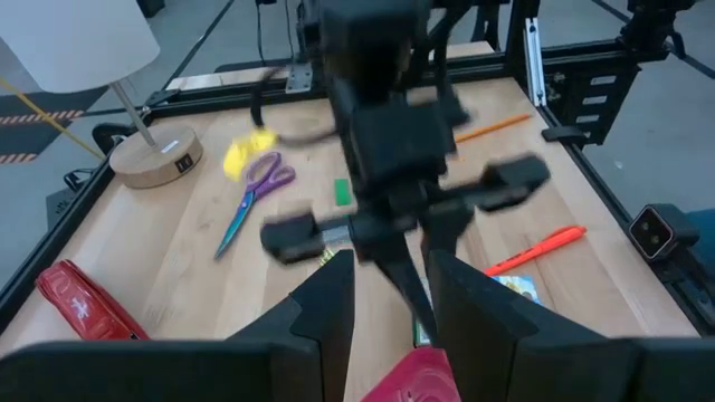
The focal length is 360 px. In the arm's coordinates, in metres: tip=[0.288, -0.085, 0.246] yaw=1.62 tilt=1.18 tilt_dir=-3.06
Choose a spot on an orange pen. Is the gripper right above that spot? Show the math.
Orange pen: pixel (570, 233)
Where the gripper would land: below the picture
Offset right in the picture: about 0.208 m
Offset up in the picture: about 0.211 m
Picture right, in the arm's axes = (cos(yaw), sin(yaw)) = (cos(1.62), sin(1.62)) = (-0.049, 0.999)
Picture up, in the arm's axes = (-sin(yaw), cos(yaw)) = (-0.999, -0.049)
Move = offset right * picture right + offset up * picture up = 0.208 * (-0.049, 0.999) + 0.211 * (-0.999, -0.049) = (-0.221, 0.197) m
Goal = tip + move = (0.288, -0.085) + (-0.221, 0.197) = (0.067, 0.112) m
Length of the move = sqrt((-0.221)^2 + 0.197^2) = 0.296 m
Lined up (within 0.02 m)? 0.296 >= 0.02, so no
